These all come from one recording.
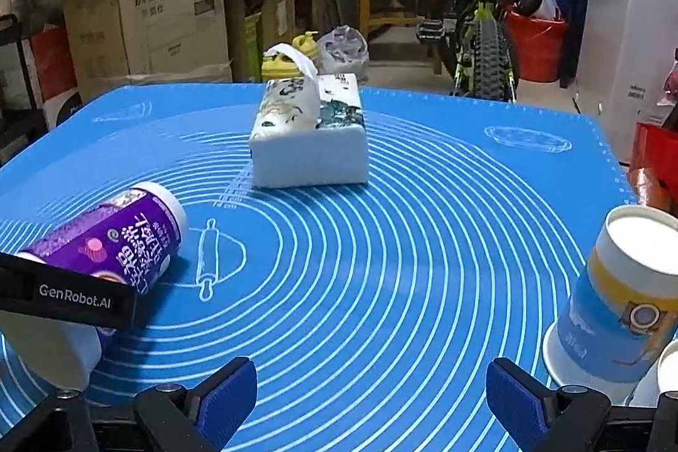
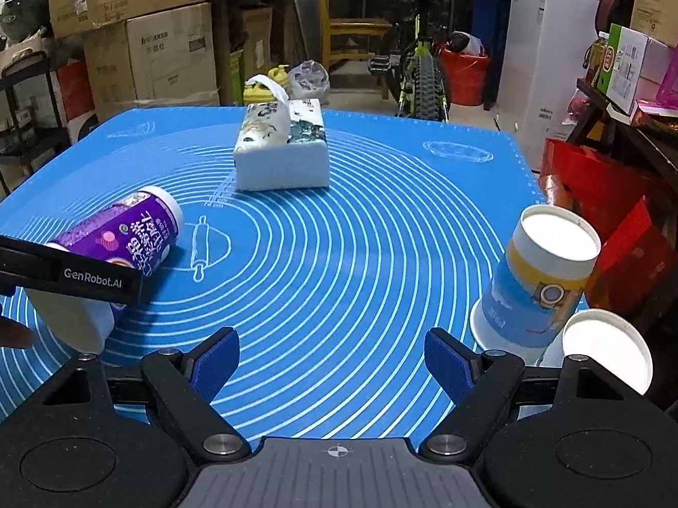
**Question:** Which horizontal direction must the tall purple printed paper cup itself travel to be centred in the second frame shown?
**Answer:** right

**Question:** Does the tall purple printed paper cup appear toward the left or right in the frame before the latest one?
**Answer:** left

